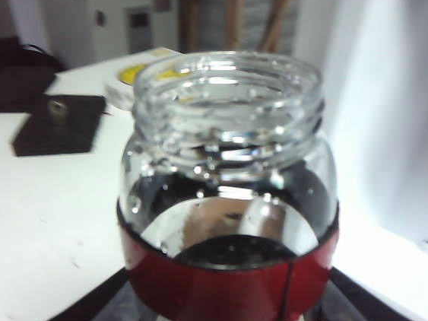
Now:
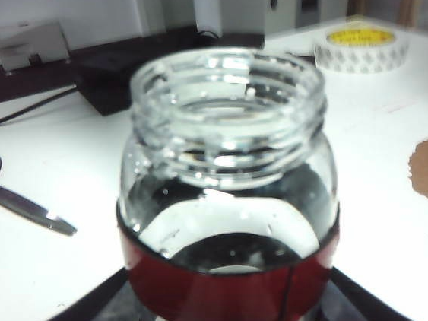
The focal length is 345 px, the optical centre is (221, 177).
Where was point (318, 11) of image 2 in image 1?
[149, 29]
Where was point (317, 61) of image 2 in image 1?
[109, 102]
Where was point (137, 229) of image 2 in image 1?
moved
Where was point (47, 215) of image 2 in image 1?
out of view
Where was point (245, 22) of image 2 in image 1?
[73, 39]
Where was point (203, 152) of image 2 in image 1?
moved
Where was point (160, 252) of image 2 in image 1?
moved
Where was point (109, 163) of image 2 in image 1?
out of view
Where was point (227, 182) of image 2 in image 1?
moved
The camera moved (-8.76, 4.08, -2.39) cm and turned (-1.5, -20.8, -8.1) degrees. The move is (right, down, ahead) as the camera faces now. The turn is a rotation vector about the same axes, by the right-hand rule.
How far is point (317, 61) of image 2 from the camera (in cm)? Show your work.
In image 1: (109, 102)
Lens distortion: small
With the camera's turn undone = (109, 102) rotated by (1.5, 20.8, 8.1) degrees = (249, 90)
Shift in x = 249 − 317 = -68 px
Pixels from centre = 249 − 221 = 28 px
Depth = (focal length × move right − pixels from centre × move ahead) / shift = (345 × (-8.76) − 28 × (-2.39)) / (-68) = (-3022.2 − (-66.92)) / (-68) = -2955.28 / (-68) = 43.5 cm
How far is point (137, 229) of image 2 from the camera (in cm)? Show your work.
In image 1: it moved, so can't triangulate
Estimated depth ≈ 8.0 cm
